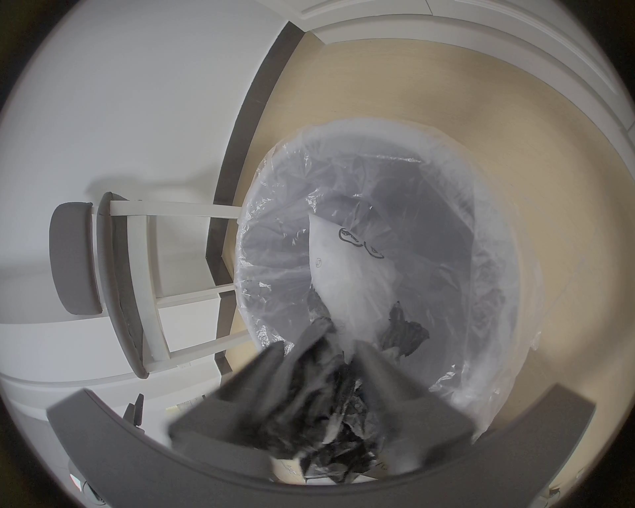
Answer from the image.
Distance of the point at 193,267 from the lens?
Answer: Somewhere near 0.740 meters.
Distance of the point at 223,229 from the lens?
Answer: Somewhere near 0.808 meters.
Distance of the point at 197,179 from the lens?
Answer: Somewhere near 0.584 meters.
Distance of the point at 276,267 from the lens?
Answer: Somewhere near 0.192 meters.
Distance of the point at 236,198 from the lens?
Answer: Somewhere near 0.719 meters.
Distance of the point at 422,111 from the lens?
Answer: Somewhere near 0.226 meters.
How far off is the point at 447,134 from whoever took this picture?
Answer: I'd estimate 0.209 meters.
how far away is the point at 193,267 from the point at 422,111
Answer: Straight line: 1.017 meters.
